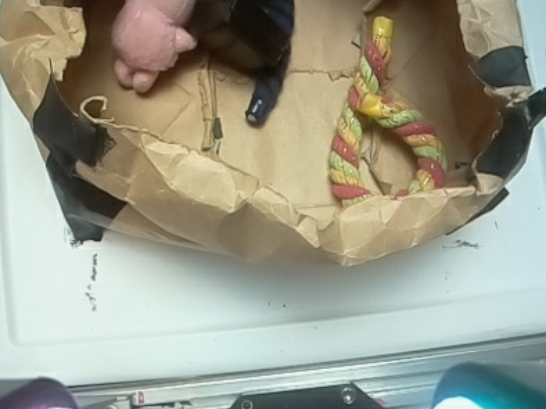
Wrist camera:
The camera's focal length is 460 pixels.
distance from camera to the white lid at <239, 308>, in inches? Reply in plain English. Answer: The white lid at <239, 308> has a depth from the camera of 11.3 inches.
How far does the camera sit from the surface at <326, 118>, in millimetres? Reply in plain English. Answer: The camera is separated from the surface at <326, 118> by 310 millimetres.
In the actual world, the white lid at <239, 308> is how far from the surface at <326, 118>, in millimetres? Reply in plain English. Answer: Straight-line distance, the white lid at <239, 308> to the surface at <326, 118>: 137 millimetres.
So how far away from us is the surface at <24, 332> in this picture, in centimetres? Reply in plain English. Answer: In this image, the depth of the surface at <24, 332> is roughly 28.1 centimetres.
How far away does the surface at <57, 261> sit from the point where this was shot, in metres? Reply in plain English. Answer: The surface at <57, 261> has a depth from the camera of 0.289 metres.
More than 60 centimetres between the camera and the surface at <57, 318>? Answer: nope
